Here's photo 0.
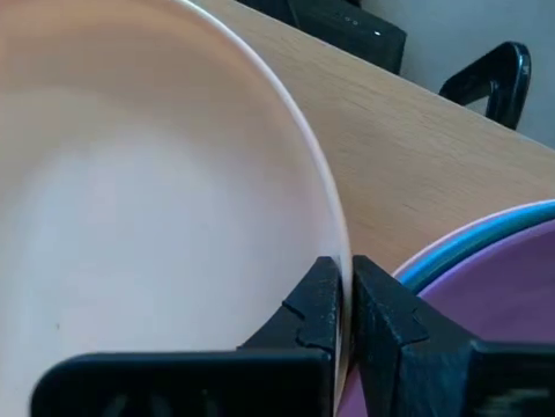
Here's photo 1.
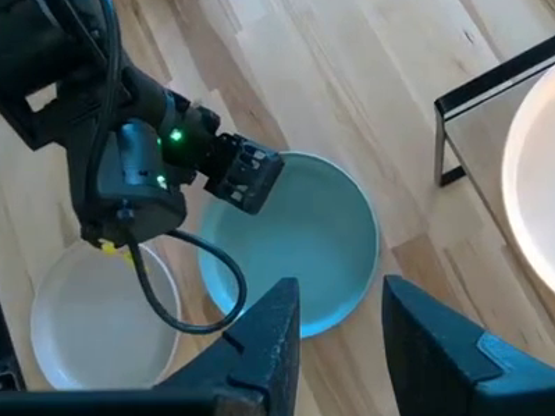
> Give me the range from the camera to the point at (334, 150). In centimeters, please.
47.1 cm
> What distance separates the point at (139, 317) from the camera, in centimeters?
50.4 cm
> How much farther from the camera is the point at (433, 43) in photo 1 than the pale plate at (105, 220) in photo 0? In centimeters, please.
31.5 cm
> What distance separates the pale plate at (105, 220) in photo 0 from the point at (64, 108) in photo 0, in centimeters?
4.3 cm
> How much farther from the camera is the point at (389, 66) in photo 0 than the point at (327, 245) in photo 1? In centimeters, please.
17.8 cm
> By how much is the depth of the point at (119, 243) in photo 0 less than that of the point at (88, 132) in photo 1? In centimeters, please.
13.5 cm
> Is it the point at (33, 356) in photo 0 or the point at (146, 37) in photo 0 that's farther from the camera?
The point at (33, 356) in photo 0
